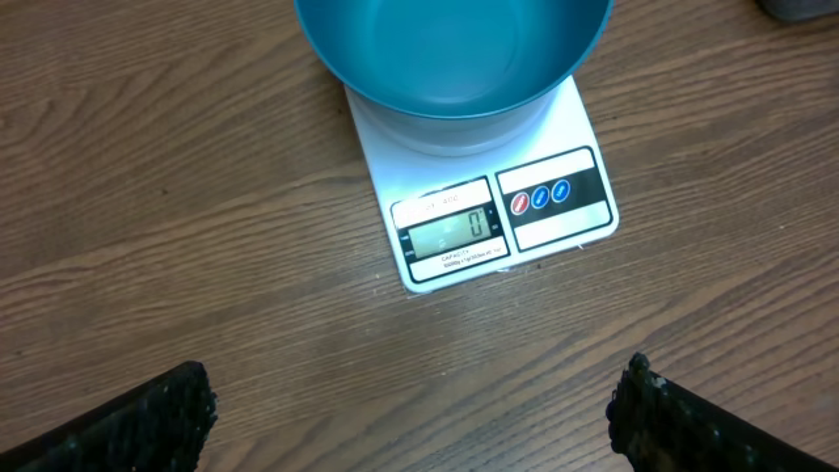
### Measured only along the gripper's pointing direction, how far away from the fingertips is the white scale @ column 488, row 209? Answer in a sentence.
In the gripper's forward direction, the gap from the tips to the white scale @ column 488, row 209 measures 7.5in.

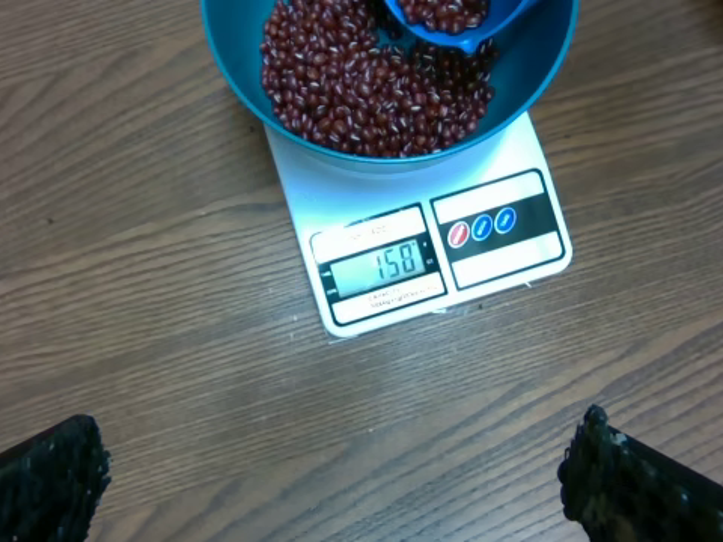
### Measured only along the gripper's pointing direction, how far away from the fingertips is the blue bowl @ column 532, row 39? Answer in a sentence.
In the gripper's forward direction, the gap from the tips to the blue bowl @ column 532, row 39 measures 7.5in.

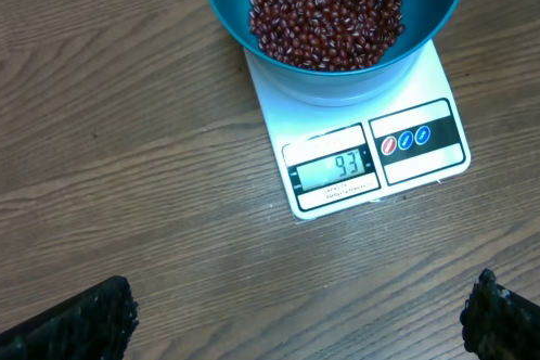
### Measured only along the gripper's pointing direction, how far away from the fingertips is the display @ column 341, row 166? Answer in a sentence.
In the gripper's forward direction, the gap from the tips to the display @ column 341, row 166 measures 7.3in.

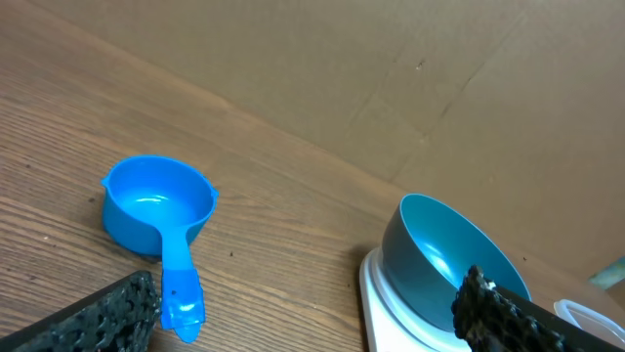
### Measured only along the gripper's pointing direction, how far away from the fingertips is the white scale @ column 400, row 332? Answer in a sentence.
In the gripper's forward direction, the gap from the tips to the white scale @ column 400, row 332 measures 5.6in.

